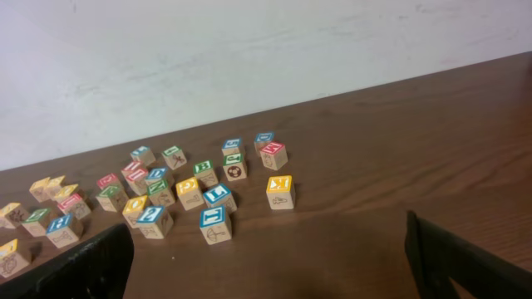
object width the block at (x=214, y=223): 3.3 cm
